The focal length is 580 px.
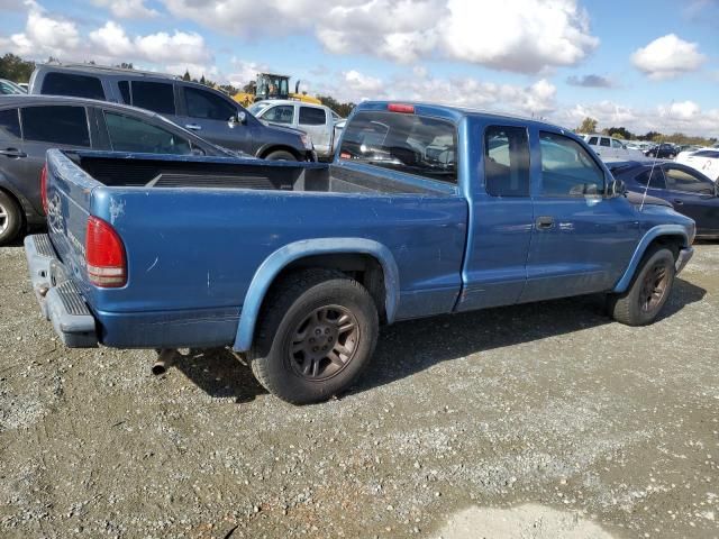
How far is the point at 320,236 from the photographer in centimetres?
312

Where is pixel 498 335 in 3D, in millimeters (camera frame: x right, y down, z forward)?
(1188, 563, 4930)

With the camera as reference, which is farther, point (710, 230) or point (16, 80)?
point (16, 80)

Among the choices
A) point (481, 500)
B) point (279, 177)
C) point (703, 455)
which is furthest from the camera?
point (279, 177)

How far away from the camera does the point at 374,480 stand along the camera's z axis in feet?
9.43

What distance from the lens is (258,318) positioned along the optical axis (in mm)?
3137

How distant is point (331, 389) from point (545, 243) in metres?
1.93

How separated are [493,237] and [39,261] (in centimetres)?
285

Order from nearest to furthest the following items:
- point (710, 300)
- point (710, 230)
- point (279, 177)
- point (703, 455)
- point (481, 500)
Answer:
1. point (481, 500)
2. point (703, 455)
3. point (279, 177)
4. point (710, 300)
5. point (710, 230)

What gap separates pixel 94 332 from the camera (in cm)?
271

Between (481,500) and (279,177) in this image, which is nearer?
(481,500)

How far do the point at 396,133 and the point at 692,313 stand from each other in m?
4.01

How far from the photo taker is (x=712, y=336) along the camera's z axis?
555cm

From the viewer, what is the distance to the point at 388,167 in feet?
14.7

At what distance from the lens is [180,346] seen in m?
2.94

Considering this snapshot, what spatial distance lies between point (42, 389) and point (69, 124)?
11.9 feet

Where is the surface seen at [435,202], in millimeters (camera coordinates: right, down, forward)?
(466, -411, 3537)

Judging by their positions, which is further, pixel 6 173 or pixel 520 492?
pixel 6 173

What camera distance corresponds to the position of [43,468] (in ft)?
8.85

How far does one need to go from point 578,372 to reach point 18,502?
3677 millimetres

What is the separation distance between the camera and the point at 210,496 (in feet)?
8.66

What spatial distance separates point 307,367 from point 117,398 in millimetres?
1114

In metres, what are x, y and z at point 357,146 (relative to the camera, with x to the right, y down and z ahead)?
(-0.01, -1.03, 4.81)
